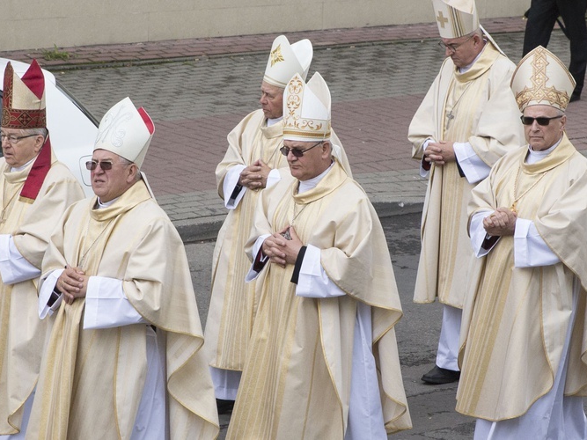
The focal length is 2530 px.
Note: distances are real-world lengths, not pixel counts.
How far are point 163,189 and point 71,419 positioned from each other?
11561 mm

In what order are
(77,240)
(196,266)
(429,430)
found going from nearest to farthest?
(77,240)
(429,430)
(196,266)

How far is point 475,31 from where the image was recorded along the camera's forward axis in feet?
49.0

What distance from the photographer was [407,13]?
3750cm

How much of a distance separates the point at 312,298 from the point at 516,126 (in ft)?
12.1

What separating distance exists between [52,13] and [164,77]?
2196 mm

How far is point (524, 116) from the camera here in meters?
12.0

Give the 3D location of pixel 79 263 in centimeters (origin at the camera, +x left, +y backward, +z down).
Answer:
(89, -1059, 18)

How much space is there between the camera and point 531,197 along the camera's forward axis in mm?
11829

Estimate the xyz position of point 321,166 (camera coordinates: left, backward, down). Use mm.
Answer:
(-126, -11320, -238)

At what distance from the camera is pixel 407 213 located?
22001 millimetres

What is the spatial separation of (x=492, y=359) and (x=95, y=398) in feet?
7.63

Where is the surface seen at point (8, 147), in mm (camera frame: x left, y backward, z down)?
(1344, -11936, -342)

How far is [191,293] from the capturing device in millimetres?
10664

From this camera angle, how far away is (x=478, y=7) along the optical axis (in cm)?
3816

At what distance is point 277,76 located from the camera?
13.7 meters

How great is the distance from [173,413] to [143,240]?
2.83 feet

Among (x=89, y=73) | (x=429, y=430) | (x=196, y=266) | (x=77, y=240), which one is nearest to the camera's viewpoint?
(x=77, y=240)

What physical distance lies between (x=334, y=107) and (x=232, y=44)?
237 inches

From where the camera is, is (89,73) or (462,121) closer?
(462,121)

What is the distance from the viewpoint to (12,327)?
469 inches

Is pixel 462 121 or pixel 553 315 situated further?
pixel 462 121

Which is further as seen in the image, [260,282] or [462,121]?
[462,121]
